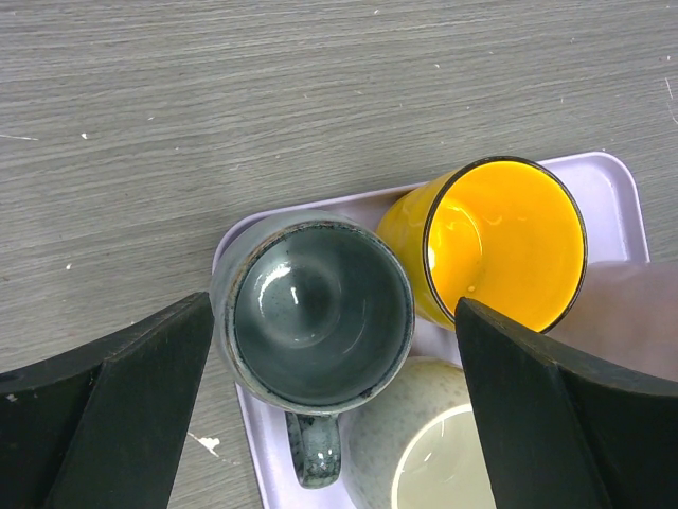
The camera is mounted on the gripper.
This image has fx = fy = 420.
Input: Please tell me the depth of pixel (564,361) as seen from the camera. (in inches)
Output: about 3.4 inches
Input: Identify the one closer to the camera: pixel (148,407) or pixel (18,152).
Output: pixel (148,407)
Input: How far off is pixel (340,186) from whoever took this picture, in inches?
Output: about 10.4 inches
Input: Find which of pixel (480,200) and pixel (577,45) lies farther from the camera.
Output: pixel (577,45)
Input: Depth of pixel (124,230) from the viewer, in inches?
Output: about 9.1 inches
